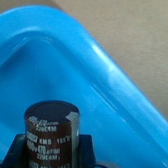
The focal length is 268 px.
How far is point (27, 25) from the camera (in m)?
0.14
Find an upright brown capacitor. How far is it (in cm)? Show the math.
Location: (52, 149)
Edges: (27, 150), (78, 150)
Size in the image = 78 - 27 = 51 px
Real size ~ 2.6 cm
Distance = focal length * real size / size in the image = 268 * 2.6 / 51 = 13.7 cm
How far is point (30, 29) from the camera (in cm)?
14.0
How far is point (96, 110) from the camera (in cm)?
18.8
